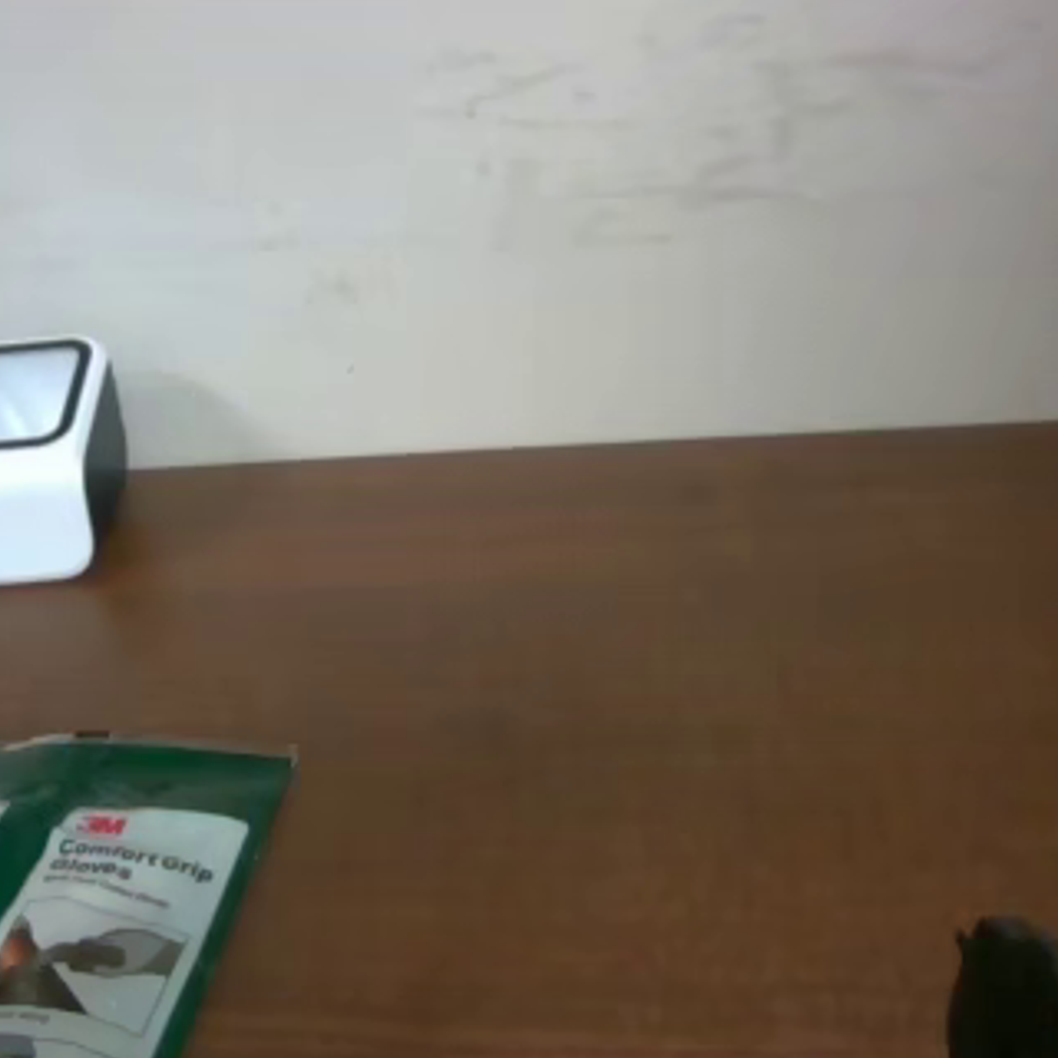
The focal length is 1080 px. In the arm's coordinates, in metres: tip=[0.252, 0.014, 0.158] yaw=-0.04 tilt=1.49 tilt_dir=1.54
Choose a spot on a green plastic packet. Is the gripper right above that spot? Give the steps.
Green plastic packet: at (57, 864)
Going straight down, the gripper lands: below the picture
Gap right in the picture ≈ -0.124 m
Gap up in the picture ≈ 0.182 m
Picture right, in the arm's axes = (cos(yaw), sin(yaw)) = (cos(-0.04), sin(-0.04)) = (0.999, -0.040)
Picture up, in the arm's axes = (-sin(yaw), cos(yaw)) = (0.040, 0.999)
Move = gap right × picture right + gap up × picture up = -0.124 × (0.999, -0.040) + 0.182 × (0.040, 0.999) = (-0.117, 0.187) m
New position = tip + move = (0.252, 0.014) + (-0.117, 0.187) = (0.135, 0.201) m
Length of the move = √((-0.117)² + 0.187²) = 0.221 m
Lined up (within 0.02 m)? 0.221 ≥ 0.02, so no
